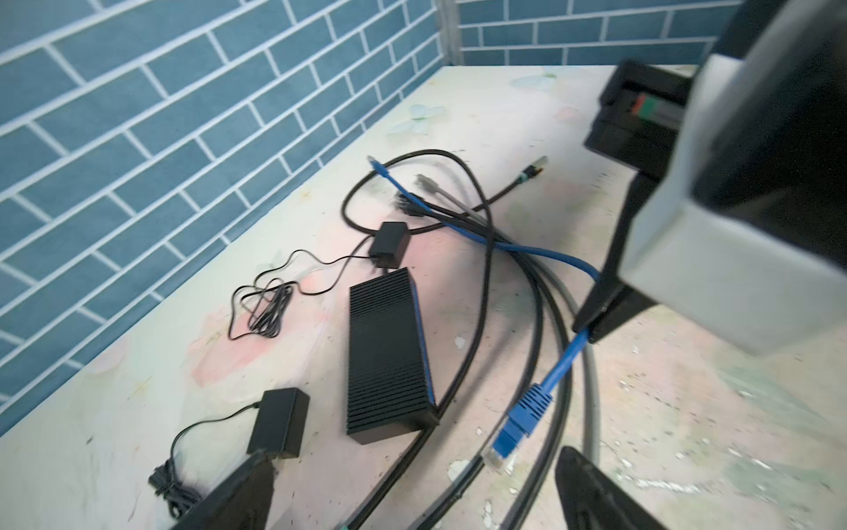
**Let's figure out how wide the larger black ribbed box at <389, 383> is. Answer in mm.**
around 68 millimeters

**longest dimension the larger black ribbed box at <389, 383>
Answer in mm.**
around 141 millimeters

